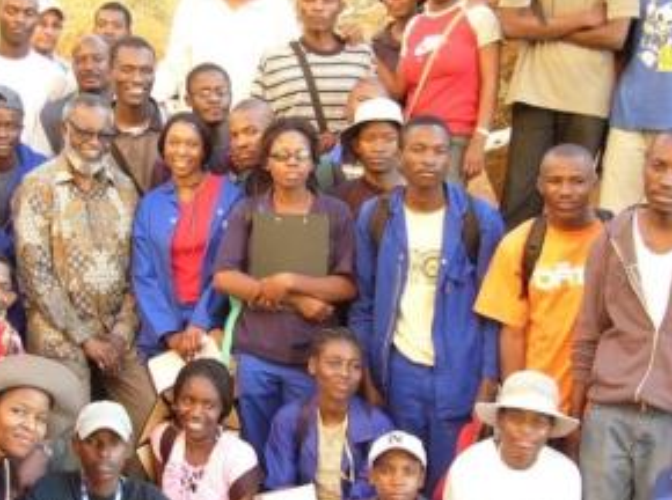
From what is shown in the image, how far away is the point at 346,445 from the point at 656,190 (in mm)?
1516

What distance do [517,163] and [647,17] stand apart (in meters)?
0.84

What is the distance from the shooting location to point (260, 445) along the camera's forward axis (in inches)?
221

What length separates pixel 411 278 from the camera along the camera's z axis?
219 inches

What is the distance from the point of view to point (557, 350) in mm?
5312

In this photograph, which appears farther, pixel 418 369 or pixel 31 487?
pixel 418 369

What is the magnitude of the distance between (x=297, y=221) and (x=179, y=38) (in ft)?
5.49

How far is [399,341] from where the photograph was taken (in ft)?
18.3

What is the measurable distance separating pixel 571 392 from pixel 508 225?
5.43 feet

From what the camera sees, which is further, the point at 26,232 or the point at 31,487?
the point at 26,232

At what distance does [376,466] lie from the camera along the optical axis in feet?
16.6

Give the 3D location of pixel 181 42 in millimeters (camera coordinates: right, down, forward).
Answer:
(-766, -1031, 6889)

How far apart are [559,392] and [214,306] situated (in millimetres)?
1455

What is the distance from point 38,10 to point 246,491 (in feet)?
9.94

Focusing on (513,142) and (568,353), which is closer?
(568,353)

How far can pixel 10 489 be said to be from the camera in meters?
4.52

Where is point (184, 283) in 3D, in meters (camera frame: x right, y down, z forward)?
(-0.64, 0.14, 5.86)

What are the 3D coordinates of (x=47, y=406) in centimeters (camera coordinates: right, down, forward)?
(-94, 51, 446)

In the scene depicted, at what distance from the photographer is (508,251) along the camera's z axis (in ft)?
17.6

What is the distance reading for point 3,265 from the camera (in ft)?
16.7

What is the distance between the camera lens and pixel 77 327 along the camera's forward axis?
5.72 meters
